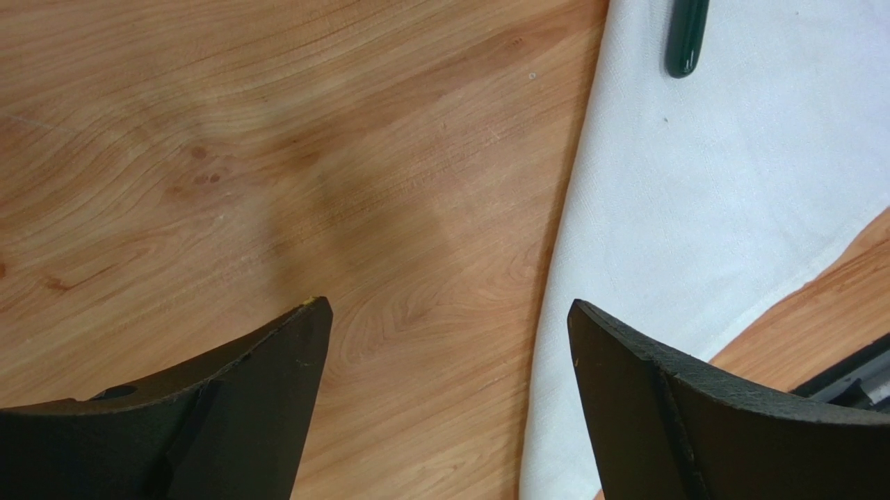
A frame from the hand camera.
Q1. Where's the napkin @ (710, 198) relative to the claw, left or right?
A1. right

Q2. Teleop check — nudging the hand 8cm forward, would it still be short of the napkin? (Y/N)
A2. Y.

